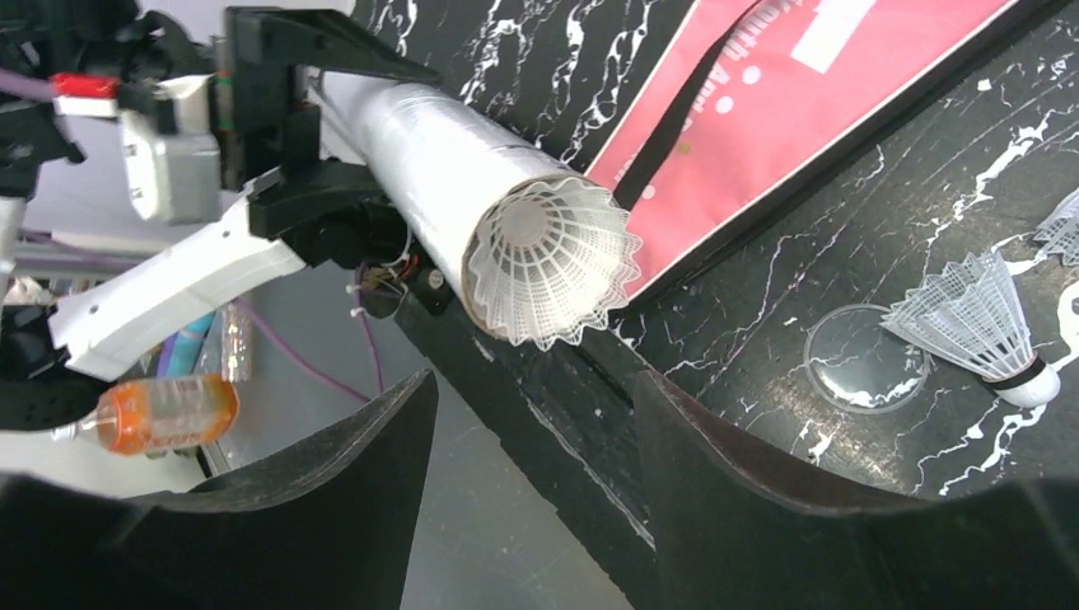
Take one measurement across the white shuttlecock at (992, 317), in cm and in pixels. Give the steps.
Actual size ≈ 5.0 cm
Opposite edges: (964, 366), (1013, 283)
Size in pixels = √((1013 - 964)² + (366 - 283)²) = 96 px
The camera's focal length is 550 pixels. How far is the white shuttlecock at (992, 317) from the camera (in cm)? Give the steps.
Distance from the camera = focal length · actual size / size in pixels = 550 · 5.0 / 96 = 28.6 cm
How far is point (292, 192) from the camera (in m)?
0.324
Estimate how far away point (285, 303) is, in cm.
73.1
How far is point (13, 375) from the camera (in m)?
0.409
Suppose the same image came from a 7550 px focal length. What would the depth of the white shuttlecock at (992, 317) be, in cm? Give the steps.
Distance from the camera = focal length · actual size / size in pixels = 7550 · 5.0 / 96 = 393.2 cm
